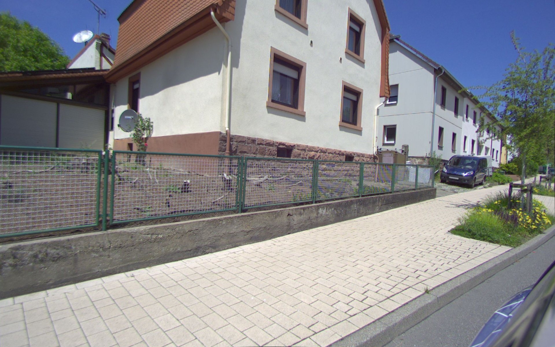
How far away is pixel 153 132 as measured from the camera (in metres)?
10.4

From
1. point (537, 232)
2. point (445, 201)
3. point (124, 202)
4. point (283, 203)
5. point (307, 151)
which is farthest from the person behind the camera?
point (445, 201)

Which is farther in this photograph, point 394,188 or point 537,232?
point 394,188

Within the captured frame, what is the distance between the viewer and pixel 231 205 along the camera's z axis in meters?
4.88

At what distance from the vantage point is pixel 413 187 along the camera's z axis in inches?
423

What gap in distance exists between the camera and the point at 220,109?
741cm

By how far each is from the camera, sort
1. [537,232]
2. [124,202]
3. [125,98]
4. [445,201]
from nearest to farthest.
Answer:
[124,202], [537,232], [445,201], [125,98]

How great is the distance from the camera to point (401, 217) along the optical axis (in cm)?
736

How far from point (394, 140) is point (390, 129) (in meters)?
0.80

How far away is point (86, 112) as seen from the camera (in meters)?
13.8

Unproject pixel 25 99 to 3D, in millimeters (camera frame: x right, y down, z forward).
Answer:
(-10522, -2896, 12180)

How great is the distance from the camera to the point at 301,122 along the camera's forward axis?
9.66m

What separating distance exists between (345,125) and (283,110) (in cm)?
356

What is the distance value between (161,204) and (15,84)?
39.3 ft

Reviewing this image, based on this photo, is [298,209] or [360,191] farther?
[360,191]

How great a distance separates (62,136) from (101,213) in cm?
1227

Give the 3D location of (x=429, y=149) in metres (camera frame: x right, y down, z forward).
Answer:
(10.25, -1.28, 18.81)

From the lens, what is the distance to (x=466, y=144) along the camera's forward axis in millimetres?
26899

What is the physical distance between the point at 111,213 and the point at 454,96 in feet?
83.5

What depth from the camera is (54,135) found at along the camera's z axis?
42.5ft

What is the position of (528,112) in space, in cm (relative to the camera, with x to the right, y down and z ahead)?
(742, -163, 837)

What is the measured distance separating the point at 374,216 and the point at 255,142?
12.3 feet

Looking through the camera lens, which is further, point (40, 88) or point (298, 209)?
point (40, 88)
